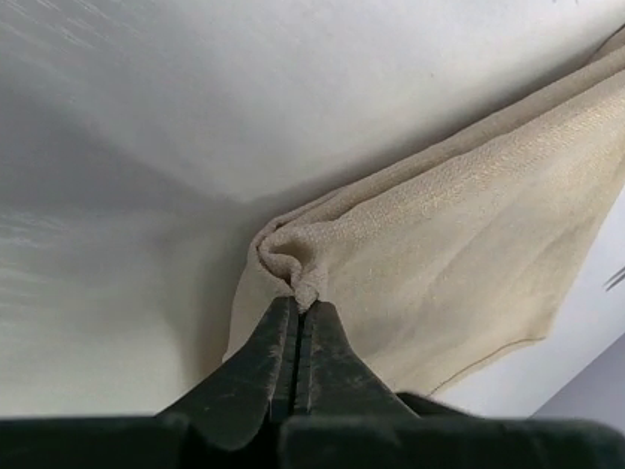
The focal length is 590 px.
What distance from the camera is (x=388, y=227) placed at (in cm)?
19.0

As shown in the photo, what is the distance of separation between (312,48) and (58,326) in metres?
0.094

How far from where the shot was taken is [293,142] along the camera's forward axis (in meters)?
0.152

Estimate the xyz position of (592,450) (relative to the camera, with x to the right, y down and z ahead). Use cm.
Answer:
(1.6, 1.2, 3.2)

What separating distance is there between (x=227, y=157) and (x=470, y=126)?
87 millimetres

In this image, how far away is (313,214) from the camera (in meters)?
0.169

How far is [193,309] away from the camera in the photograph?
7.00 inches

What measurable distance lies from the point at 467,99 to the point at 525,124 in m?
0.026

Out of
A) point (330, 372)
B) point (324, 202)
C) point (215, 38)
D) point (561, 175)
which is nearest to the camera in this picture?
point (330, 372)

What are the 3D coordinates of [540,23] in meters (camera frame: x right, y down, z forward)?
(0.070, -0.064, 0.176)

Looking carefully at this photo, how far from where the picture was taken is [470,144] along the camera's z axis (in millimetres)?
190

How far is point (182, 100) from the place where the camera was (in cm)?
12.5

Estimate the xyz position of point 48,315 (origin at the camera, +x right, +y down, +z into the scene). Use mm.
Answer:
(-66, 20, 146)

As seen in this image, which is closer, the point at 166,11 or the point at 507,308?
the point at 166,11

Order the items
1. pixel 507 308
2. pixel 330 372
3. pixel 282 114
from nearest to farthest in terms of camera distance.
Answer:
pixel 330 372, pixel 282 114, pixel 507 308

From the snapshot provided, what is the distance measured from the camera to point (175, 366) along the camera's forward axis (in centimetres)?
19.4

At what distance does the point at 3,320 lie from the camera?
139mm

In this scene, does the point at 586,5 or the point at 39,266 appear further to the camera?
the point at 586,5

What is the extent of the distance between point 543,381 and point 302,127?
57.1cm

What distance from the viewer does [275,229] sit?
16.6 centimetres

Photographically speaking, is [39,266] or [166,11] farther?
[39,266]

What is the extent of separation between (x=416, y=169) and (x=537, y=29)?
56mm
